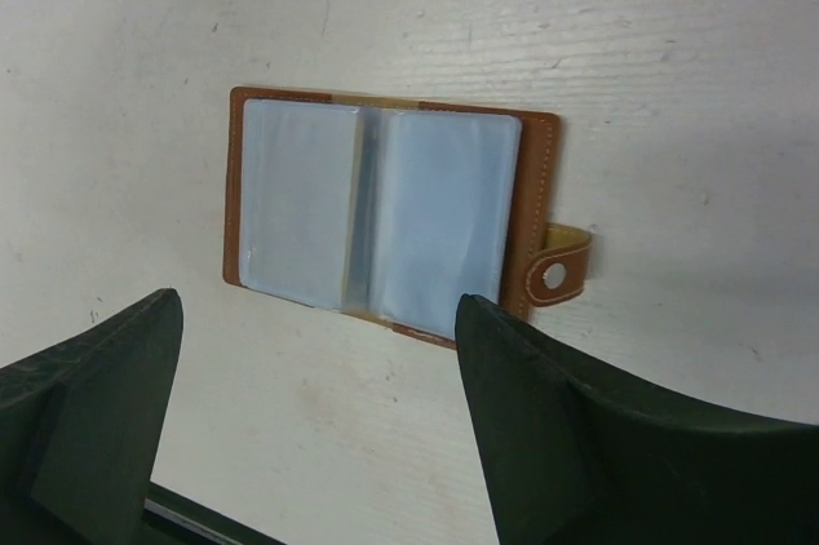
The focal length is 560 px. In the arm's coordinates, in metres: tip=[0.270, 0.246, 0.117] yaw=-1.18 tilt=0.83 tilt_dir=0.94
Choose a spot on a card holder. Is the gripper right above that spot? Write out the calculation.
Card holder: pixel (386, 190)
Going straight down, the gripper lands at: (439, 236)
Gap right in the picture ≈ -0.026 m
Gap up in the picture ≈ 0.017 m
Picture right, in the arm's axes = (cos(yaw), sin(yaw)) = (cos(-1.18), sin(-1.18)) = (0.381, -0.925)
Picture up, in the arm's axes = (-sin(yaw), cos(yaw)) = (0.925, 0.381)
Move = gap right × picture right + gap up × picture up = -0.026 × (0.381, -0.925) + 0.017 × (0.925, 0.381) = (0.006, 0.031) m
Goal = tip + move = (0.270, 0.246) + (0.006, 0.031) = (0.276, 0.277) m
Length of the move = √(0.006² + 0.031²) = 0.032 m
Lined up (within 0.02 m)? 0.032 ≥ 0.02, so no
